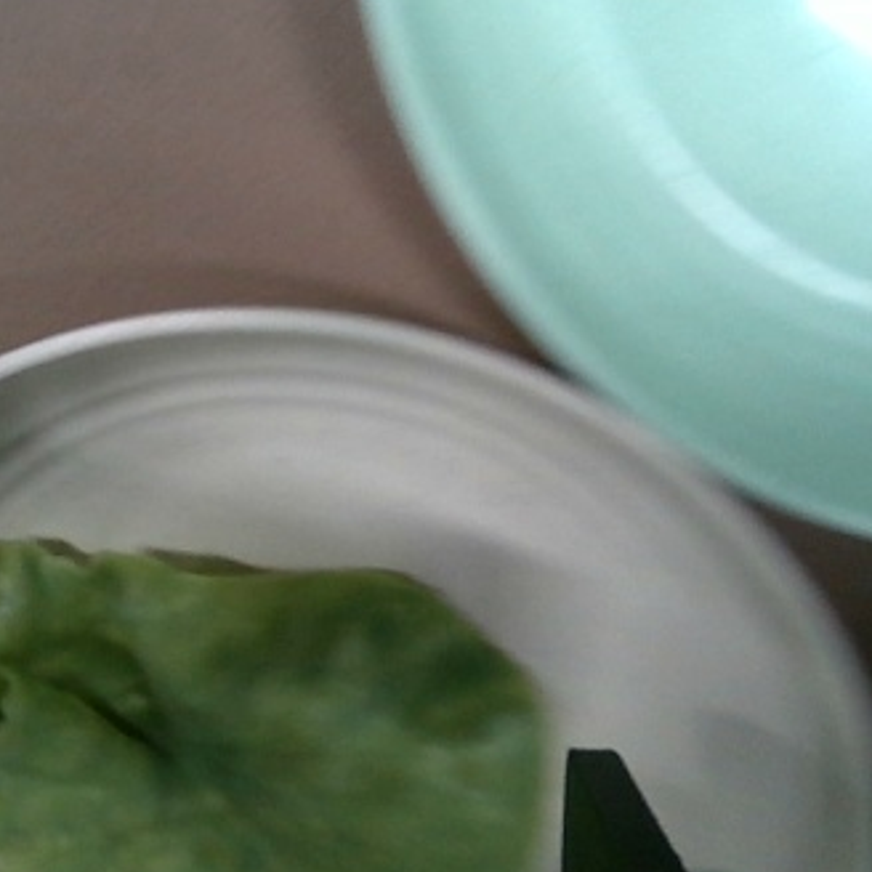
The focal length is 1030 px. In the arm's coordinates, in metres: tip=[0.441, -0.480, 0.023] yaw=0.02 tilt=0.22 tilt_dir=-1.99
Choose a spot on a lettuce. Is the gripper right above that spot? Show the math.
Lettuce: at (267, 782)
Where the gripper would land: (272, 755)
Error right in the picture ≈ -0.001 m
Error up in the picture ≈ -0.006 m
Picture right, in the arm's axes = (cos(yaw), sin(yaw)) = (cos(0.02), sin(0.02)) = (1.000, 0.020)
Picture up, in the arm's axes = (-sin(yaw), cos(yaw)) = (-0.020, 1.000)
Move = error right * picture right + error up * picture up = -0.001 * (1.000, 0.020) + (-0.006) * (-0.020, 1.000) = (-0.001, -0.006) m
Target = tip + move = (0.441, -0.480) + (-0.001, -0.006) = (0.440, -0.486) m
Length of the move = sqrt((-0.001)^2 + (-0.006)^2) = 0.006 m
Lined up (within 0.02 m)? 0.006 < 0.02, so yes
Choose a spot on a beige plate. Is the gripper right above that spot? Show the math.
Beige plate: at (267, 384)
Where the gripper would land: (272, 755)
Error right in the picture ≈ 0.000 m
Error up in the picture ≈ 0.063 m
Picture right, in the arm's axes = (cos(yaw), sin(yaw)) = (cos(0.02), sin(0.02)) = (1.000, 0.020)
Picture up, in the arm's axes = (-sin(yaw), cos(yaw)) = (-0.020, 1.000)
Move = error right * picture right + error up * picture up = 0.000 * (1.000, 0.020) + 0.063 * (-0.020, 1.000) = (-0.001, 0.063) m
Target = tip + move = (0.441, -0.480) + (-0.001, 0.063) = (0.440, -0.417) m
Length of the move = sqrt((-0.001)^2 + 0.063^2) = 0.063 m
Lined up (within 0.02 m)? 0.063 >= 0.02, so no
